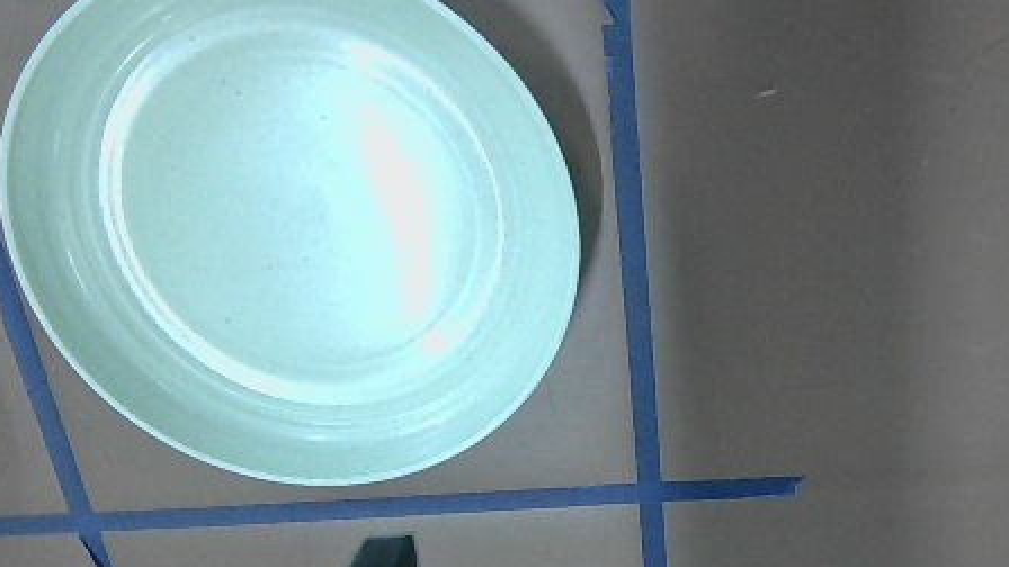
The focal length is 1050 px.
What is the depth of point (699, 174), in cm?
37.7
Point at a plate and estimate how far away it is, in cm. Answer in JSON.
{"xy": [287, 194], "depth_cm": 37.5}
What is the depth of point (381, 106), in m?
0.36
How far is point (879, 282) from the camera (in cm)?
39.4
